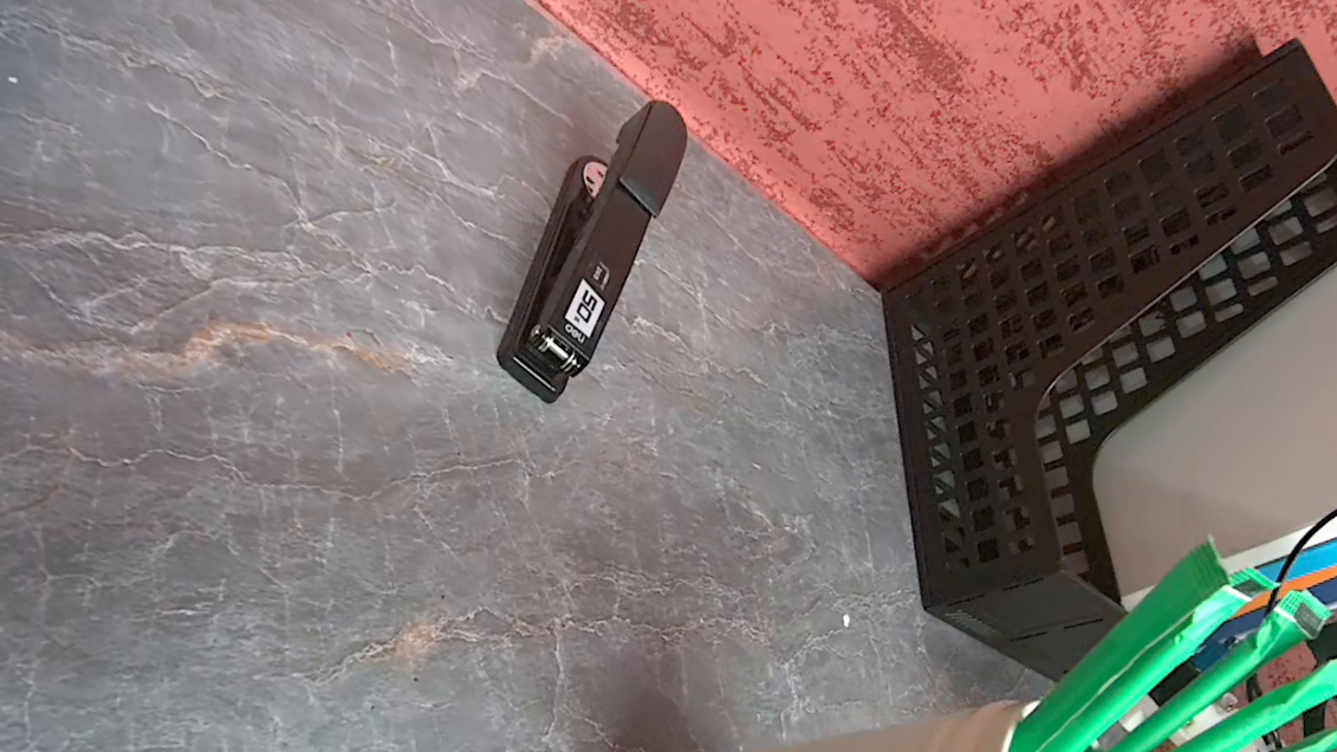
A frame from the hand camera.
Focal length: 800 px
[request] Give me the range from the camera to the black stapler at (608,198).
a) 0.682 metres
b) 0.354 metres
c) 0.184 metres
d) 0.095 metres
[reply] b
